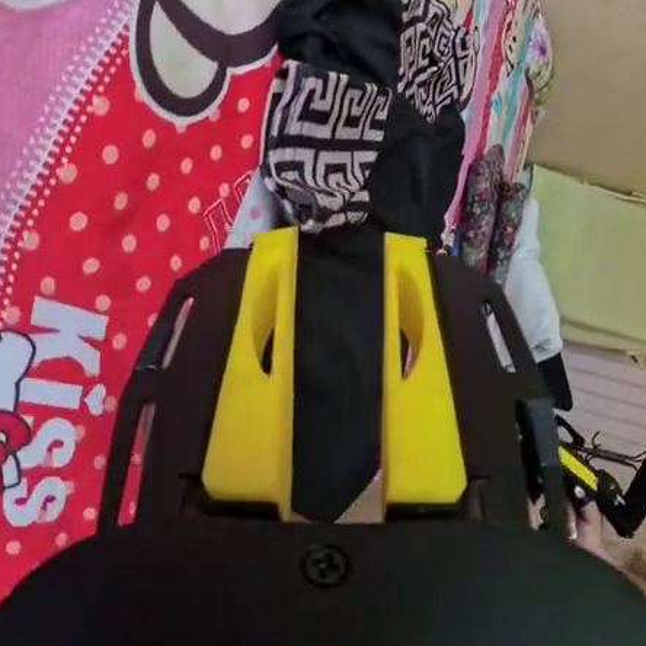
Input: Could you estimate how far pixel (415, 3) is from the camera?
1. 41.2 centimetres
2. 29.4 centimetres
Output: 2
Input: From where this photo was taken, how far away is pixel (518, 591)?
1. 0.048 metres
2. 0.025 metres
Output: 1
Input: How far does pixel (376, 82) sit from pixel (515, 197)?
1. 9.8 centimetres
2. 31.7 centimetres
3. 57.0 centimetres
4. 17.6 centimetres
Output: 3
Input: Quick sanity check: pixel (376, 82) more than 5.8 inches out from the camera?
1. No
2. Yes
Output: 2
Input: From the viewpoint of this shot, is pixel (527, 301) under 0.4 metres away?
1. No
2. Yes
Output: 1
